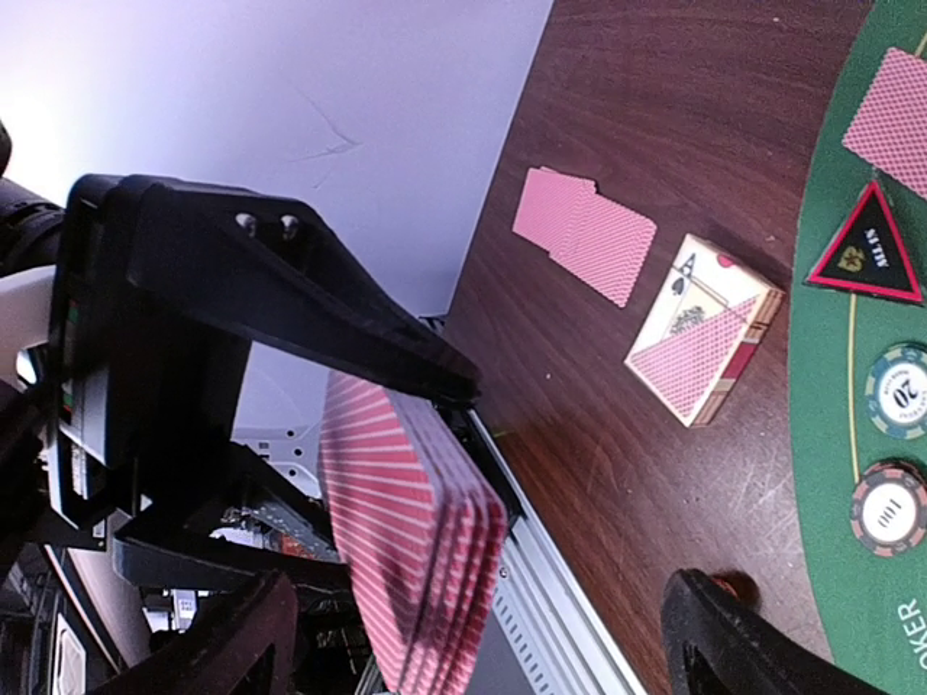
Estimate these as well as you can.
(1) Which side of the triangle at (x=863, y=261), right or left from the camera's view, can a gripper come in from sideways with no risk of bumping the pink-backed playing card at (x=606, y=245)?
Solution: Right
(2) If I put my fingers on the right side of the triangle at (x=863, y=261), from the camera's view, are they between the triangle at (x=863, y=261) and the pink-backed playing card at (x=606, y=245)?
Solution: No
